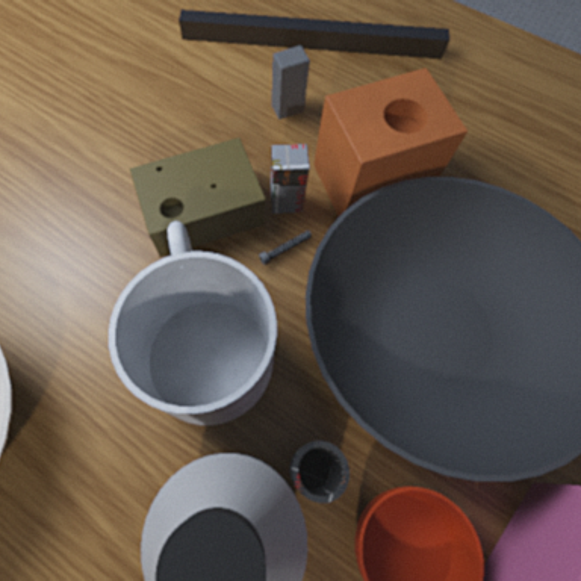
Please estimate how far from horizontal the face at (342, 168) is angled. 90°
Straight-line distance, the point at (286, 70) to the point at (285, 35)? 9.1 cm
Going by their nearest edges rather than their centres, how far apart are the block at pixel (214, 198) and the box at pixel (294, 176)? 0.8 cm
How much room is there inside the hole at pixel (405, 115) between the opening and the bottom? 1.5 cm
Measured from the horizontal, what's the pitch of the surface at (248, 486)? 60°
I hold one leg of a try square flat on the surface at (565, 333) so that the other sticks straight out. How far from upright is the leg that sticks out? 46°
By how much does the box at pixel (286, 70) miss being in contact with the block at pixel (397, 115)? 5.2 cm
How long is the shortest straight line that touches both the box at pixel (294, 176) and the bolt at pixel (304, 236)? 1.9 cm
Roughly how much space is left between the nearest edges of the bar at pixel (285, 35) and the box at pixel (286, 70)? 5.9 cm
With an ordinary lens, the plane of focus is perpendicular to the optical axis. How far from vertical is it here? 68°
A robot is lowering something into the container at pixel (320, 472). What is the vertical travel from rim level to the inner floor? 4.2 cm
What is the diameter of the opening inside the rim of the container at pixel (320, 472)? 2.4 cm
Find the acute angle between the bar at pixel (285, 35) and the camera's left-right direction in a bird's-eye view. 5°
